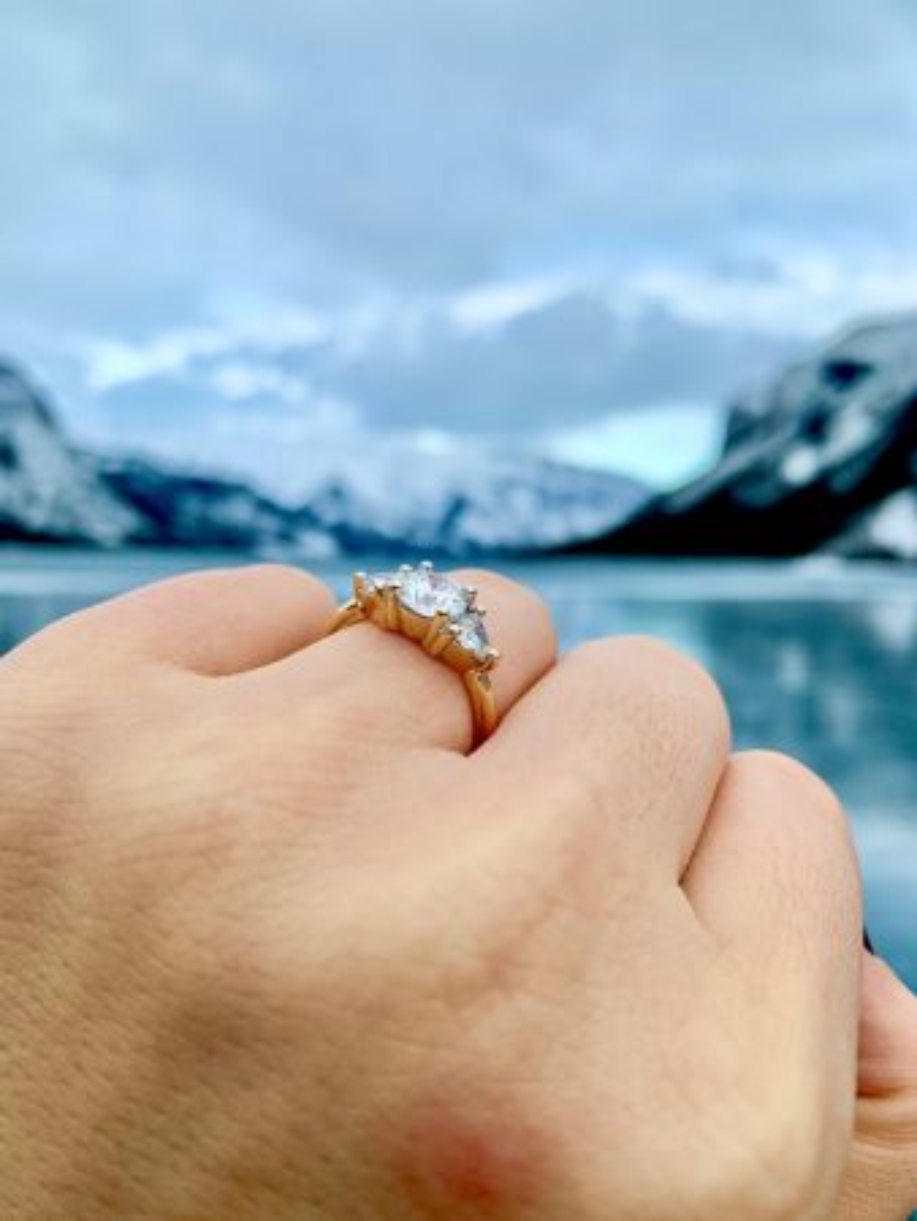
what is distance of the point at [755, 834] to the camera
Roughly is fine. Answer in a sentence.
The estimated depth of the point at [755, 834] from the camera is 17cm.
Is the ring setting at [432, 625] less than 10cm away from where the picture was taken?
No.
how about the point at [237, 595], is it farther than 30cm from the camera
No.
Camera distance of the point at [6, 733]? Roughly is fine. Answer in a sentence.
The distance from the camera to the point at [6, 733] is 16cm.
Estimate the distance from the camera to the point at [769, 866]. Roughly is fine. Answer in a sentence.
Judging by eye, the point at [769, 866] is 16cm from the camera.
